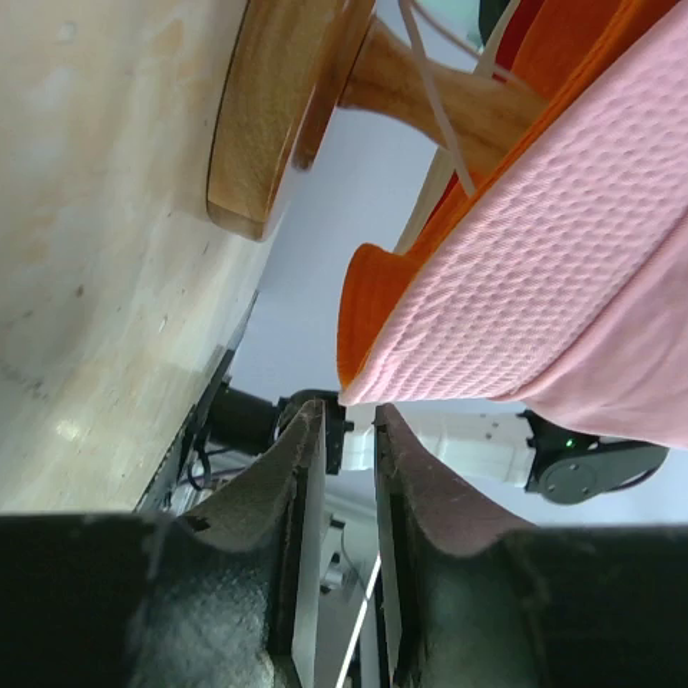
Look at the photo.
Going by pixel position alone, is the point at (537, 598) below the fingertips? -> Yes.
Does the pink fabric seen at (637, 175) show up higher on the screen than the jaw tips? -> Yes.
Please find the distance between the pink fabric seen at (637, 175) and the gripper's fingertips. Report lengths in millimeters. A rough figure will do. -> Roughly 94 millimetres.
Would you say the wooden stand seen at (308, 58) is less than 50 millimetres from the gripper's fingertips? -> No.
